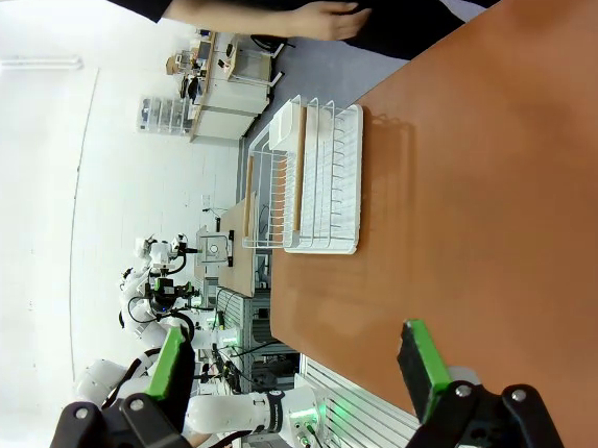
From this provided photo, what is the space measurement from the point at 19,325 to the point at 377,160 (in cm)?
338.1

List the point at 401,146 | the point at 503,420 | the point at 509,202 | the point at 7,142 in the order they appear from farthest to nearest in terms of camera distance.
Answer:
the point at 7,142
the point at 401,146
the point at 509,202
the point at 503,420

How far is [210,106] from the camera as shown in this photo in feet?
10.518

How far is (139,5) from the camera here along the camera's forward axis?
62.8cm

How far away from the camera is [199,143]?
3.527m

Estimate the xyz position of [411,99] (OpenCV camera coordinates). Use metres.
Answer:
(0.201, -0.225, 0.633)

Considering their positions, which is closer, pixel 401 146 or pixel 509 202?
pixel 509 202

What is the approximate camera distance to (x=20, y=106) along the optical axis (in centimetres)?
281.6

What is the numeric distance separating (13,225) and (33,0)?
201.9 cm

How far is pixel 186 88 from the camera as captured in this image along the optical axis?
10.567ft

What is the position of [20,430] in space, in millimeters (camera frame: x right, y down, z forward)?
(-2603, 1881, 2420)

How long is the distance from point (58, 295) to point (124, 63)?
2.275m

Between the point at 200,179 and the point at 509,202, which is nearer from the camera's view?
the point at 509,202

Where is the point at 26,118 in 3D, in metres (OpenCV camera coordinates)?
(-2.584, -1.034, 2.836)

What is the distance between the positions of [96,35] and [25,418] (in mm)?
3584

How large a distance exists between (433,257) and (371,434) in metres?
0.417

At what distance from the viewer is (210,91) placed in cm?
317.3

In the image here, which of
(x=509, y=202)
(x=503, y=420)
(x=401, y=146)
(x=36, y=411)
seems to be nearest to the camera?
(x=503, y=420)

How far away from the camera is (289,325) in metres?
1.104

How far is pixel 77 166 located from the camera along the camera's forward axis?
302.3cm

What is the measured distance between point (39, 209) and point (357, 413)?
3.252 metres

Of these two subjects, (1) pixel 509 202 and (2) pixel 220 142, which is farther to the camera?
(2) pixel 220 142

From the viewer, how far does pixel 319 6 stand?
0.617 m
